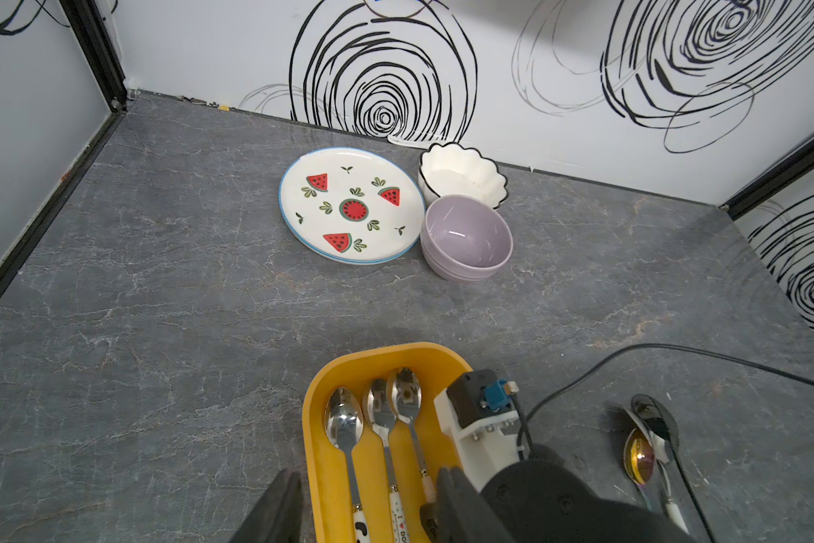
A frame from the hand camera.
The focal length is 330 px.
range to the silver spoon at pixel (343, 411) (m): 0.313
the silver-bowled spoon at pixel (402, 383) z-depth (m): 0.320
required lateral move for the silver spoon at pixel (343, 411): left
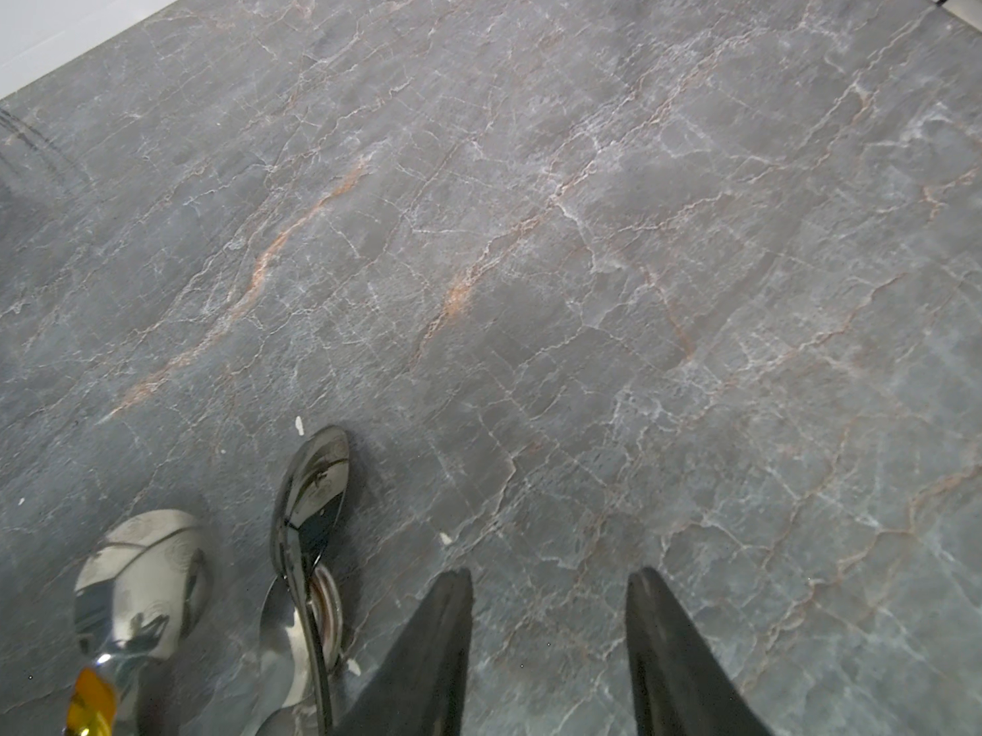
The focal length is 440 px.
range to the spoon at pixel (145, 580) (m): 0.179
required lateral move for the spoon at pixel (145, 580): left
